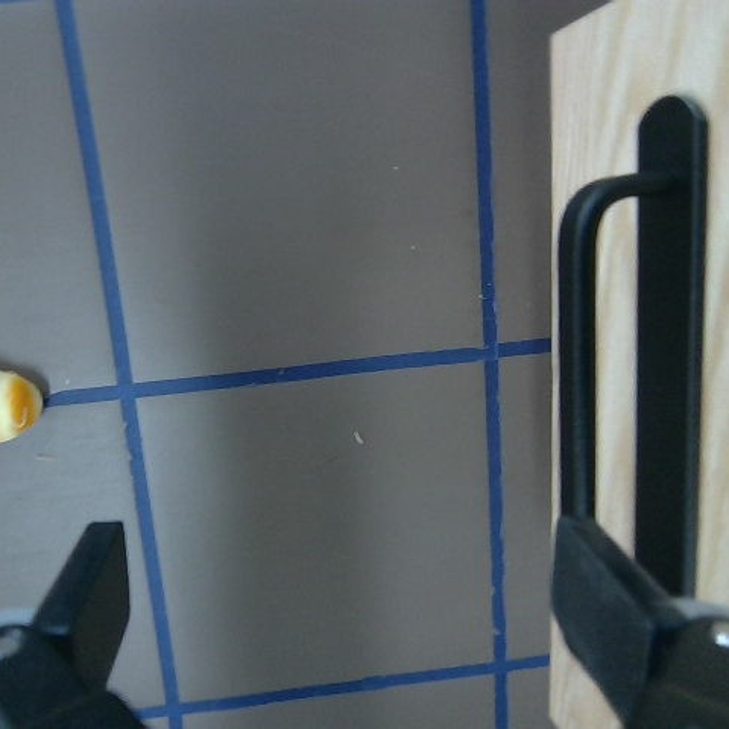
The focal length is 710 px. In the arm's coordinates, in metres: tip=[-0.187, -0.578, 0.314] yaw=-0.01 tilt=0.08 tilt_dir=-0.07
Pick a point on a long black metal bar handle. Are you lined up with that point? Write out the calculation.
Long black metal bar handle: at (665, 186)
Spot straight below the gripper: (281, 327)
Error right in the image ≈ 0.133 m
Error up in the image ≈ 0.077 m
Image right, in the arm's axes = (cos(yaw), sin(yaw)) = (cos(-0.01), sin(-0.01)) = (1.000, -0.010)
Image up, in the arm's axes = (-sin(yaw), cos(yaw)) = (0.010, 1.000)
Move = error right × image right + error up × image up = 0.133 × (1.000, -0.010) + 0.077 × (0.010, 1.000) = (0.134, 0.076) m
Target = tip + move = (-0.187, -0.578) + (0.134, 0.076) = (-0.053, -0.502) m
Distance to move = √(0.134² + 0.076²) = 0.154 m
Lined up (within 0.02 m)? 0.154 ≥ 0.02, so no
